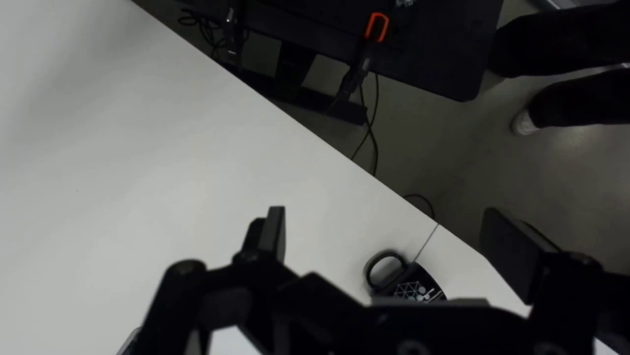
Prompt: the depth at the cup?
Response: 574 millimeters

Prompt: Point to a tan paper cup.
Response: This image doesn't seem to have a tan paper cup in it.

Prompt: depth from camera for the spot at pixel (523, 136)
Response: 1492 millimeters

